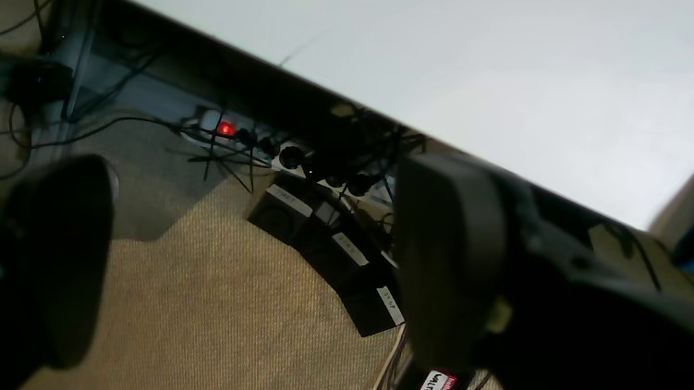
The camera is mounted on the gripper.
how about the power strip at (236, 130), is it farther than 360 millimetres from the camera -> Yes
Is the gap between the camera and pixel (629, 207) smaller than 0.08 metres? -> No
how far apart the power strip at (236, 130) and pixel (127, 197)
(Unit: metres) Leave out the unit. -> 0.282
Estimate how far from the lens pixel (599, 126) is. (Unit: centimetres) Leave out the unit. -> 18.6
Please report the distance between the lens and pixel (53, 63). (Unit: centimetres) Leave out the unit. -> 74.4
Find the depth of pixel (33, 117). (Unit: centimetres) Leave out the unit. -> 79.9
